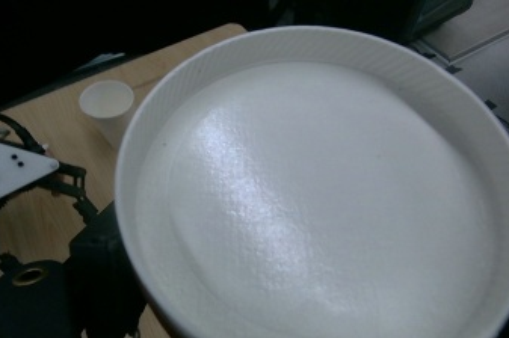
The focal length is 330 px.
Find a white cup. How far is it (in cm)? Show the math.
Position in the image: (107, 97)
Opposite edges: (95, 124), (132, 93)
Size in the image = sqrt((132 - 95)^2 + (124 - 93)^2) = 48 px
True size ≈ 6.7 cm
Distance = focal length * true size / size in the image = 330 * 6.7 / 48 = 46.1 cm
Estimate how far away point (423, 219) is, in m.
0.09
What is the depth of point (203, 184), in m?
0.09
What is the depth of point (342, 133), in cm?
9.9
